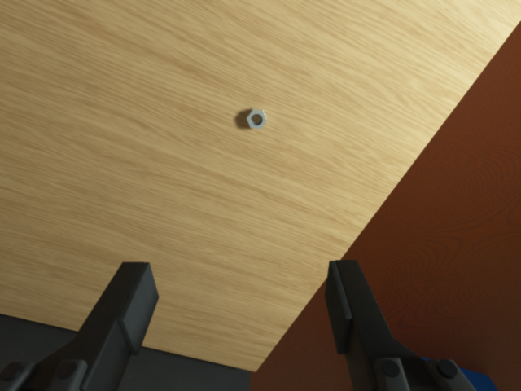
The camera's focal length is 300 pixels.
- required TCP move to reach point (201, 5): left by 1.9 in, then up by 4.0 in, then forward by 9.6 in
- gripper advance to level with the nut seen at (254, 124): 9.3 in
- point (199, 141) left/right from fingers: left by 2.5 in
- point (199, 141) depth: 13.7 in
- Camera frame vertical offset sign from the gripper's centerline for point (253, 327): down
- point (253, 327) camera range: 20.4 in
